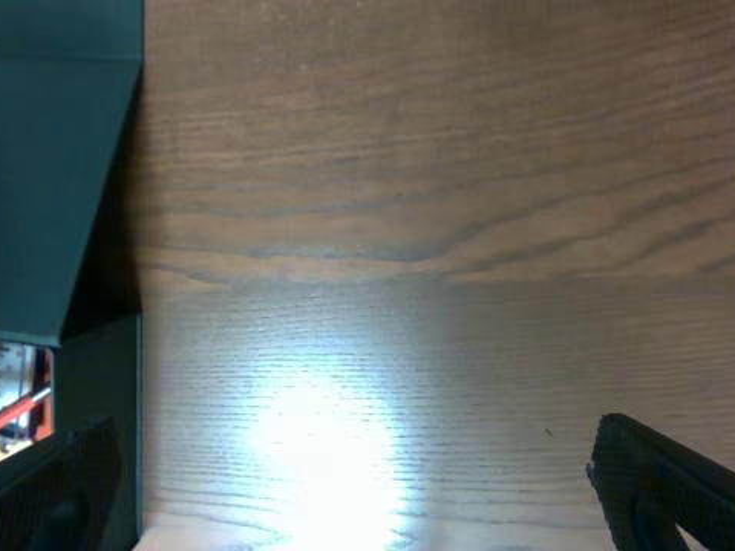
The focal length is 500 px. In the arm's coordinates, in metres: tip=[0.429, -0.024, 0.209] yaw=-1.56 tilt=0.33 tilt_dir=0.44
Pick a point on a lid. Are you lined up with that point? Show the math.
Lid: at (0, 77)
Spot straight below the gripper: (403, 284)
Error right in the image ≈ -0.257 m
Error up in the image ≈ 0.129 m
Image right, in the arm's axes = (cos(yaw), sin(yaw)) = (cos(-1.56), sin(-1.56)) = (0.011, -1.000)
Image up, in the arm's axes = (-sin(yaw), cos(yaw)) = (1.000, 0.011)
Move = error right × image right + error up × image up = -0.257 × (0.011, -1.000) + 0.129 × (1.000, 0.011) = (0.126, 0.258) m
New position = tip + move = (0.429, -0.024) + (0.126, 0.258) = (0.555, 0.234) m
Distance to move = √(0.126² + 0.258²) = 0.287 m
Lined up (within 0.02 m)? 0.287 ≥ 0.02, so no
